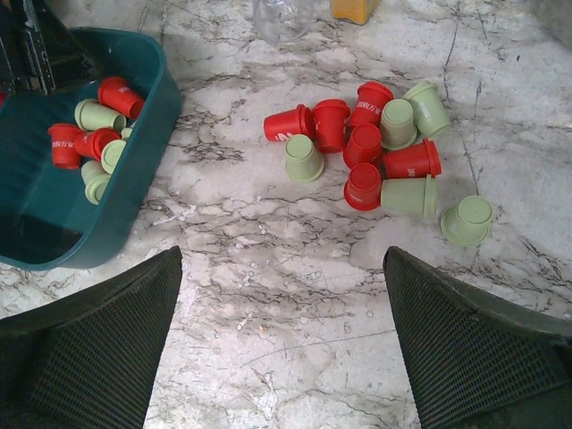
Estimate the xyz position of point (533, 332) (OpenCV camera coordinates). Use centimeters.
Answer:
(4.4, 2.1, 6.3)

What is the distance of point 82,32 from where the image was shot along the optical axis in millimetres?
362

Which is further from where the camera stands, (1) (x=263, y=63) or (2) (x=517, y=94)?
(1) (x=263, y=63)

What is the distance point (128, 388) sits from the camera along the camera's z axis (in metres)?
0.10

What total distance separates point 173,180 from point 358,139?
19.2 cm

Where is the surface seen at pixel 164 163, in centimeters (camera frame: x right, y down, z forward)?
(-13.0, -5.6, 37.0)

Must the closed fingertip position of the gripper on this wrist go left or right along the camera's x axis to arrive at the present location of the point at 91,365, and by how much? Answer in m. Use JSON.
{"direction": "left", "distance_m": 0.040}

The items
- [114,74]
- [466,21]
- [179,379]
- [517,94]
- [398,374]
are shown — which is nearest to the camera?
[398,374]

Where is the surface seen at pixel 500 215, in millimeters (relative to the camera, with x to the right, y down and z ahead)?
(179, -1, 294)

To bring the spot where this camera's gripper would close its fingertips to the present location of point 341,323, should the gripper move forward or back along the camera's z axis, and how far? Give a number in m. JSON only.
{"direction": "forward", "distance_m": 0.142}

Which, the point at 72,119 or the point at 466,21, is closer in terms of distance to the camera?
the point at 466,21

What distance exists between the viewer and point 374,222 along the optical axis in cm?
31.1

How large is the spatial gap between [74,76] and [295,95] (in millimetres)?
210

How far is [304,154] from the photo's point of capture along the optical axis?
0.974ft

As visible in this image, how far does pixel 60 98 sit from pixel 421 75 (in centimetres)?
39.4

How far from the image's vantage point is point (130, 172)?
316 mm

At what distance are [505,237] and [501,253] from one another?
1.4 cm

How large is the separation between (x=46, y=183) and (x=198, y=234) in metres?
0.20

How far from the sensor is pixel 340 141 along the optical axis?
0.32 meters

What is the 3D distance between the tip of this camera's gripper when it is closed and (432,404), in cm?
7.7

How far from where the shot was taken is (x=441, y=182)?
0.31m

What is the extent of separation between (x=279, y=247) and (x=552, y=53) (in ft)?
1.04

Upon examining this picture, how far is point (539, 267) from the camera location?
0.28 metres

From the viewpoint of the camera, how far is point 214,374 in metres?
0.30

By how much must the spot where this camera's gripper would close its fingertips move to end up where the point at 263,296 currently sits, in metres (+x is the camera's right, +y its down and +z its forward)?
(-0.016, 0.052, 0.160)

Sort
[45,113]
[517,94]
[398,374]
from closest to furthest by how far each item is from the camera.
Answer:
[398,374] < [517,94] < [45,113]

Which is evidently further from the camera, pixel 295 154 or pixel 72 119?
pixel 72 119
